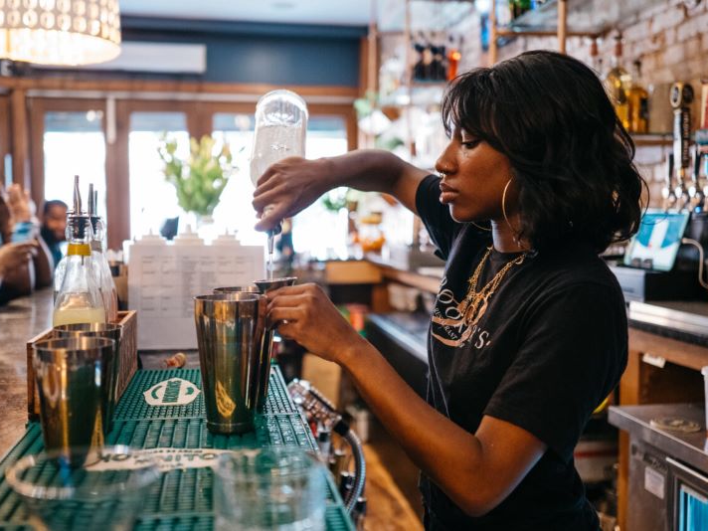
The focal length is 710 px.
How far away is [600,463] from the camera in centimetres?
258

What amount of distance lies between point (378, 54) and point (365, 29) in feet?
0.91

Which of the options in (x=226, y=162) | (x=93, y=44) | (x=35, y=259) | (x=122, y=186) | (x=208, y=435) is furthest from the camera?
(x=122, y=186)

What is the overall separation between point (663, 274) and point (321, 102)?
5506mm

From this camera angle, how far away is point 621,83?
3032mm

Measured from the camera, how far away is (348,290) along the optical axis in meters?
5.44

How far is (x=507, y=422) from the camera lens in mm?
968

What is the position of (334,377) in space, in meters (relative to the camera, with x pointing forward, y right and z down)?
(4.75, -0.13, 0.75)

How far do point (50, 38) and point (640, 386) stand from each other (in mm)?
2313

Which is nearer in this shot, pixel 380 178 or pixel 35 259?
pixel 380 178

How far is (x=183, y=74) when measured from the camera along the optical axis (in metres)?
6.98

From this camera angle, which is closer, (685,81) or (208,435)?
(208,435)

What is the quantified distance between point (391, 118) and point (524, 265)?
15.7ft

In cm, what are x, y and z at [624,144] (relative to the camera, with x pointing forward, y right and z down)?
(122, 46, -21)

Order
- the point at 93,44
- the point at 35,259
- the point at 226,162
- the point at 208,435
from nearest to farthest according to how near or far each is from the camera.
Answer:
the point at 208,435 < the point at 93,44 < the point at 226,162 < the point at 35,259

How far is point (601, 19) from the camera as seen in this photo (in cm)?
326

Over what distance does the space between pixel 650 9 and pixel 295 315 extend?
2.77 m

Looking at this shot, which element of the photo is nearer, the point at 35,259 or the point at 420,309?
the point at 35,259

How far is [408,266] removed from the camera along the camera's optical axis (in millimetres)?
4279

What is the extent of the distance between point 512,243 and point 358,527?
892 mm

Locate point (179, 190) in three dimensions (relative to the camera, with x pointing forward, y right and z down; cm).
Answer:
(310, -76, -33)

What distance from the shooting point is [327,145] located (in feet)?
24.7

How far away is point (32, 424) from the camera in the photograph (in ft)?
3.49
